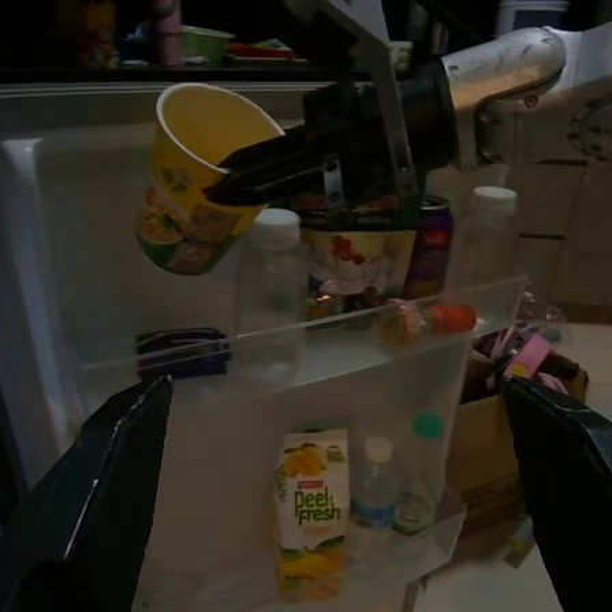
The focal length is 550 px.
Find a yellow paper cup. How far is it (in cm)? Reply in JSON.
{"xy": [187, 231], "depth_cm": 34.6}
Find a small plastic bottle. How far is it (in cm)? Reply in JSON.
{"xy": [424, 471], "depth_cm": 61.8}
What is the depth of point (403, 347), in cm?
46.7
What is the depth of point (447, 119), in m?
0.268
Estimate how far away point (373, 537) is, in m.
0.613
